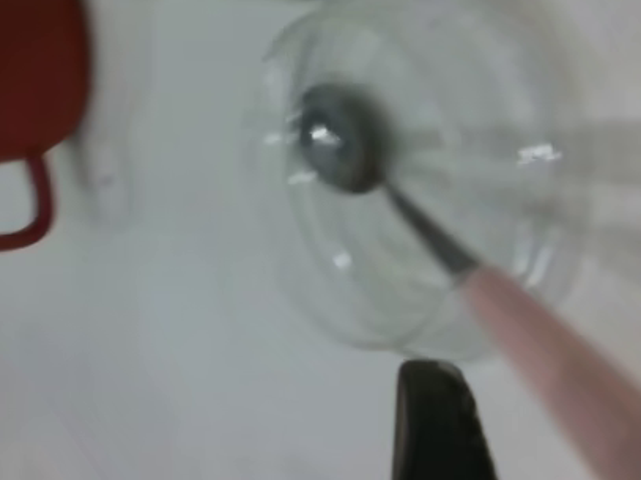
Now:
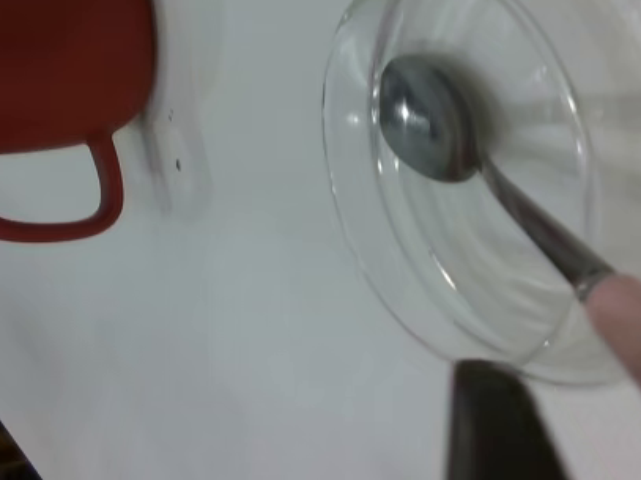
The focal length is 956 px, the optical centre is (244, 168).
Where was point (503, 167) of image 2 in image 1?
[399, 182]
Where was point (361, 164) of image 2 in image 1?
[278, 178]
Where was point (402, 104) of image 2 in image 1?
[318, 127]
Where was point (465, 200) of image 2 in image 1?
[367, 209]
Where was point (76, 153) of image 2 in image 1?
[13, 168]
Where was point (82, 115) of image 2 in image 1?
[23, 133]
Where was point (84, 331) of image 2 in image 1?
[9, 344]
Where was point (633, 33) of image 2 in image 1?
[500, 74]
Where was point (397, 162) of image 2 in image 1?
[310, 177]
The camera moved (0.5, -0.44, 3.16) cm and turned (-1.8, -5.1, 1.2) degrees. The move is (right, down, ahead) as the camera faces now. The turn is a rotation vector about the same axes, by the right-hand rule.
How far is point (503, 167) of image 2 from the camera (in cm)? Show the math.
Same point in image 1: (399, 182)
Lens distortion: small
Without the rotation = (399, 182) rotated by (1.8, 5.1, -1.2) degrees = (488, 148)
Disparity in y = 148 − 167 = -19 px
Pixels from centre = 148 − 168 = -20 px
Depth = (focal length × move down − pixels from centre × move ahead) / disparity = (956 × (-0.44) − (-20) × 3.16) / (-19) = (-420.64 − (-63.2)) / (-19) = -357.44 / (-19) = 18.8 cm
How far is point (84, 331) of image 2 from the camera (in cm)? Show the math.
Same point in image 1: (9, 344)
Lens distortion: small
Without the rotation = (9, 344) rotated by (1.8, 5.1, -1.2) degrees = (102, 314)
Disparity in x = 102 − 84 = 18 px
Pixels from centre = 102 − 244 = -142 px
Depth = (focal length × move right − pixels from centre × move ahead) / disparity = (956 × 0.5 − (-142) × 3.16) / 18 = (478 − (-448.72)) / 18 = 926.72 / 18 = 51.5 cm
